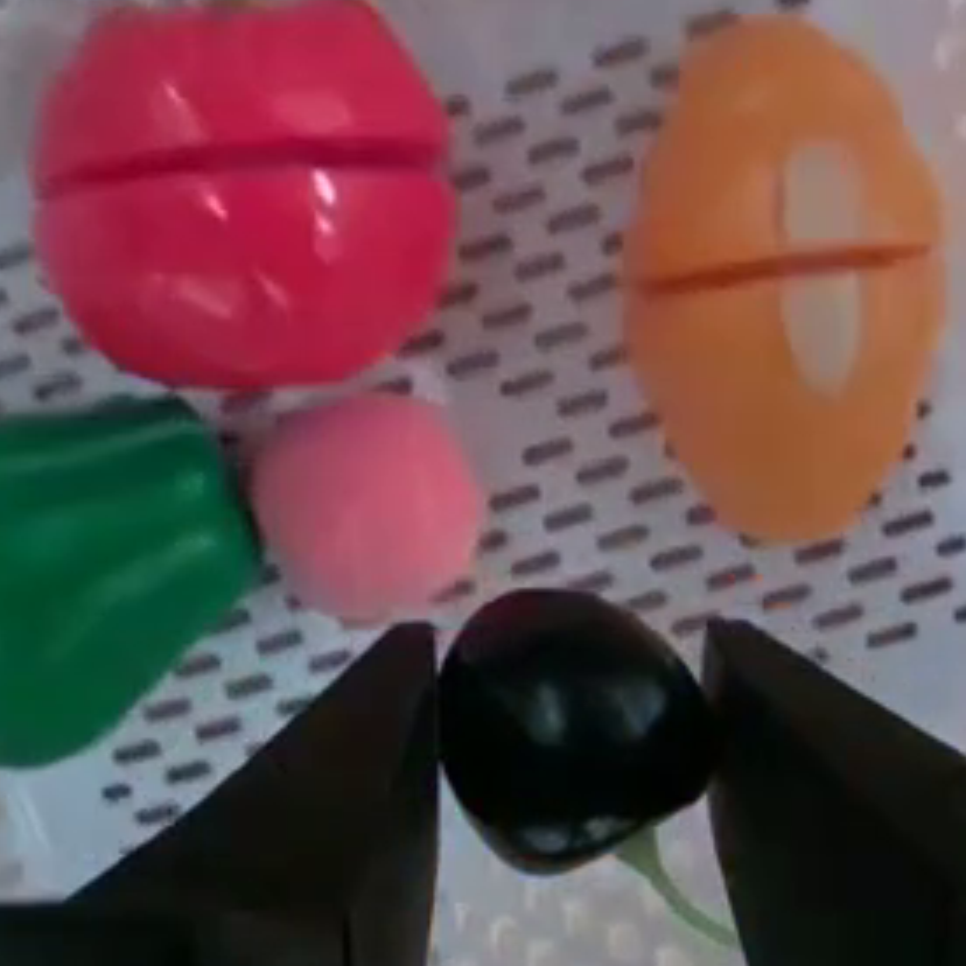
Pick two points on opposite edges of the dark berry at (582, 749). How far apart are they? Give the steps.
True span ≈ 2.4 cm
Edges: (495, 599), (632, 835)
Span in the image = √((632 - 495)² + (835 - 599)²) = 273 px
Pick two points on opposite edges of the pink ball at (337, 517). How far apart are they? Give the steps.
True span ≈ 3.1 cm
Edges: (263, 542), (469, 473)
Span in the image = √((469 - 263)² + (542 - 473)²) = 217 px
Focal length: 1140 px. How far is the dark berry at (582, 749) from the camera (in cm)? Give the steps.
Depth = focal length × true span / span in the image = 1140 × 2.4 / 273 = 10.0 cm
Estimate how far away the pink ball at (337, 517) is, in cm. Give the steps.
Depth = focal length × true span / span in the image = 1140 × 3.1 / 217 = 16.3 cm
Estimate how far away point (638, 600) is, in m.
0.182
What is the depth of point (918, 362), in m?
0.152
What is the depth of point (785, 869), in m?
0.081
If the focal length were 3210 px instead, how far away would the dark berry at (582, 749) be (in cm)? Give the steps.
Depth = focal length × true span / span in the image = 3210 × 2.4 / 273 = 28.2 cm
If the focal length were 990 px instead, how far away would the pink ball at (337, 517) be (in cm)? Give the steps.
Depth = focal length × true span / span in the image = 990 × 3.1 / 217 = 14.1 cm
